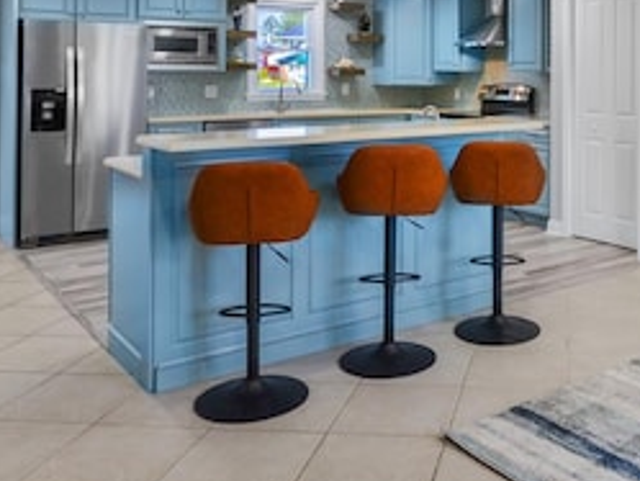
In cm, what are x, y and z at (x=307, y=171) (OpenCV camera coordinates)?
(-5, -34, 387)

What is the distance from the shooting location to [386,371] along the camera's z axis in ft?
12.2

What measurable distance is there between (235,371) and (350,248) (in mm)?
777

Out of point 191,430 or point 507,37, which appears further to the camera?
point 507,37

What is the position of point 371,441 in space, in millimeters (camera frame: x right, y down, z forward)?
(217, 739, 3095)

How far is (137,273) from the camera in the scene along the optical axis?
12.6 feet

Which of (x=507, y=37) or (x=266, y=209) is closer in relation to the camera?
(x=266, y=209)

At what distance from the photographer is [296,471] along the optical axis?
2.94 meters

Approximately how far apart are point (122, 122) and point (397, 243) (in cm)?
347

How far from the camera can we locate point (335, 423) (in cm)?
328

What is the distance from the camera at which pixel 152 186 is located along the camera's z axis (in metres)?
3.57

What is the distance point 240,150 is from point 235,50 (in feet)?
14.8

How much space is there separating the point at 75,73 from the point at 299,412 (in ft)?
14.0

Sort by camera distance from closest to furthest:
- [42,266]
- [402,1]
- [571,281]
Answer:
[571,281], [42,266], [402,1]

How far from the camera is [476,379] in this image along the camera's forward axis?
356 cm

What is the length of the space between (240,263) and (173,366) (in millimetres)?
506

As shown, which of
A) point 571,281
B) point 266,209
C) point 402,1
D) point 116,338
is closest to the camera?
point 266,209

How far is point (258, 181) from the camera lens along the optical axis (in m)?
3.27

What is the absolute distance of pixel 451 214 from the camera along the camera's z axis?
436 cm

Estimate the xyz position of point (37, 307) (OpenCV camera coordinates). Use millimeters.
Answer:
(-1555, 340, 5144)

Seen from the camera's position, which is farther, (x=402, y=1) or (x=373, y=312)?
(x=402, y=1)

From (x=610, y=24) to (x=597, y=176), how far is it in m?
1.21

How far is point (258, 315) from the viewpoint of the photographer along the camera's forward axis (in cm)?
349
